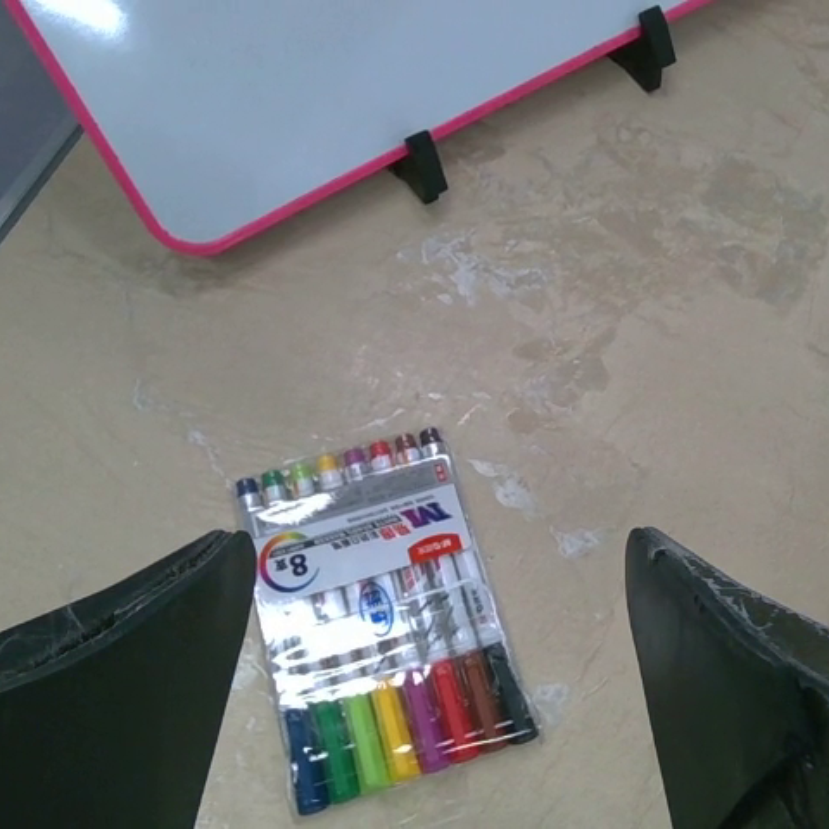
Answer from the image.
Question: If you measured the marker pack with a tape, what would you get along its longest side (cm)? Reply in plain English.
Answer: The maximum extent of the marker pack is roughly 14.1 centimeters.

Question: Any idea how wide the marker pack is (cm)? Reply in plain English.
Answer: The estimated width of the marker pack is 9.5 centimeters.

